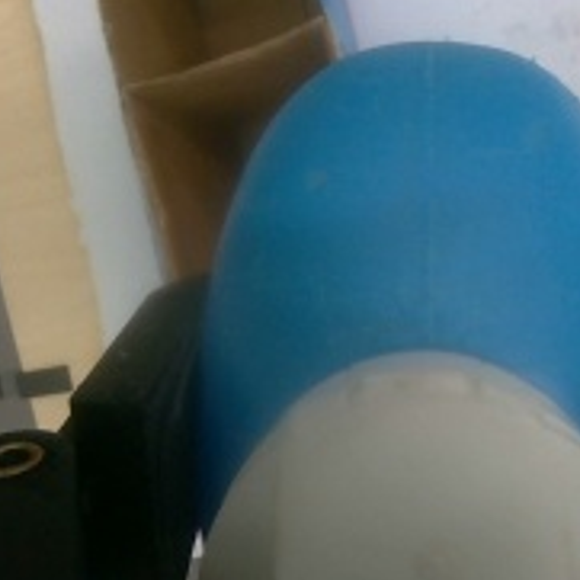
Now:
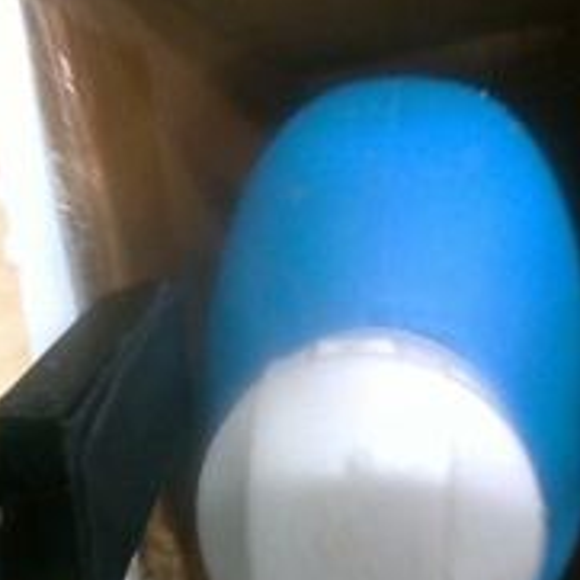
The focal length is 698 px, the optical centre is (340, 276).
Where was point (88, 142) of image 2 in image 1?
[142, 157]
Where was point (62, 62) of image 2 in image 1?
[133, 133]
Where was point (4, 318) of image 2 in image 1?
[79, 282]
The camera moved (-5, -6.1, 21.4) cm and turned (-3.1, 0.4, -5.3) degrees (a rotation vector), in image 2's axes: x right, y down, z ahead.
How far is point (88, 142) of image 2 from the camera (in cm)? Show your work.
Same point in image 1: (142, 157)
Lens distortion: small
Corrected for the turn = (142, 157) rotated by (3.1, -0.4, 5.3) degrees = (148, 99)
Shift in x = 148 − 88 = 60 px
Pixels from centre = 148 − 340 = -192 px
Depth = (focal length × move right − pixels from centre × move ahead) / shift = (698 × (-5) − (-192) × 21.4) / 60 = (-3490 − (-4108.8)) / 60 = 618.8 / 60 = 10.3 cm
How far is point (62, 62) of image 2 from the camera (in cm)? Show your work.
Same point in image 1: (133, 133)
Lens distortion: small
Corrected for the turn = (133, 133) rotated by (3.1, -0.4, 5.3) degrees = (141, 74)
Shift in x = 141 − 62 = 79 px
Pixels from centre = 141 − 340 = -199 px
Depth = (focal length × move right − pixels from centre × move ahead) / shift = (698 × (-5) − (-199) × 21.4) / 79 = (-3490 − (-4258.6)) / 79 = 768.6 / 79 = 9.7 cm
